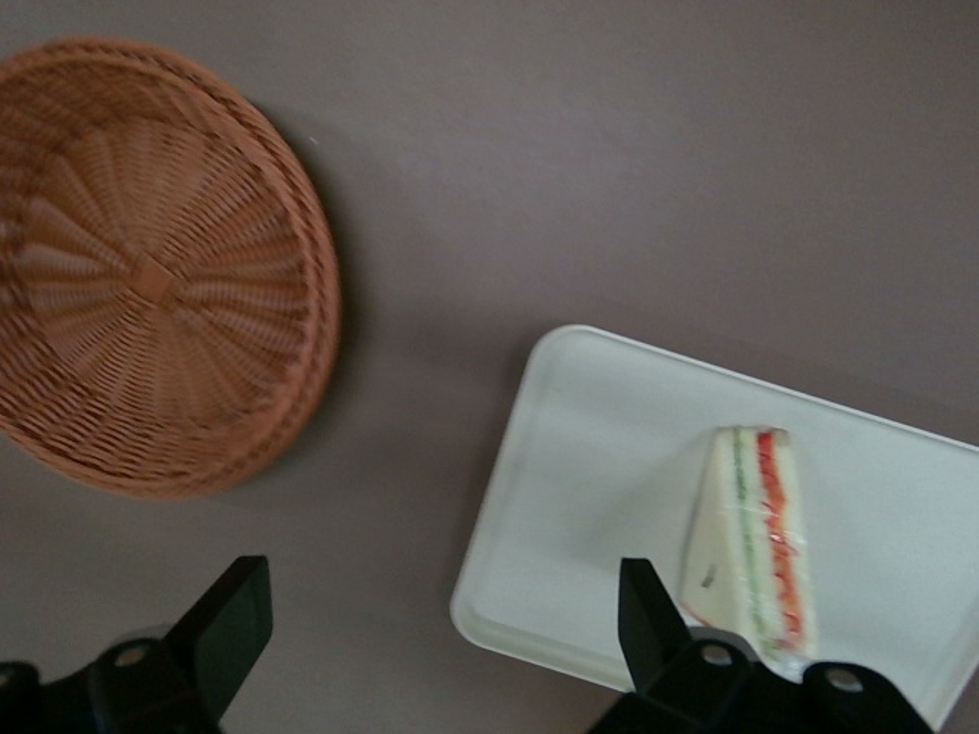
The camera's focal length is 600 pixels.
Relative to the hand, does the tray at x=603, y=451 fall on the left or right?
Looks like right.
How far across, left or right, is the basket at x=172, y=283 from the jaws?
From here, 0.213 m to the left.
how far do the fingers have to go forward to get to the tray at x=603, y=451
0.261 m or so.
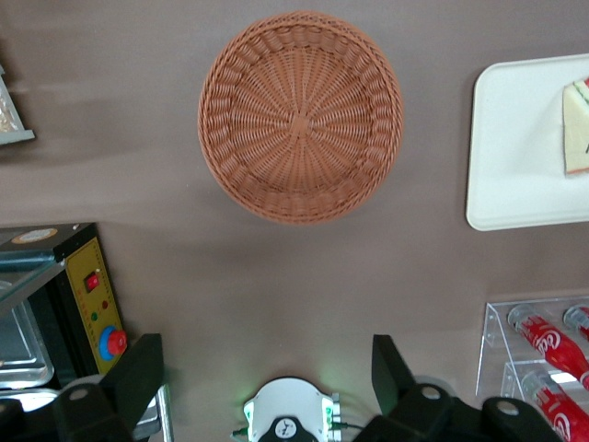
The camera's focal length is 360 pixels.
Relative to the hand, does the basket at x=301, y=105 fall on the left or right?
Looks like right.
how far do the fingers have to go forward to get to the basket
0.409 m or so.
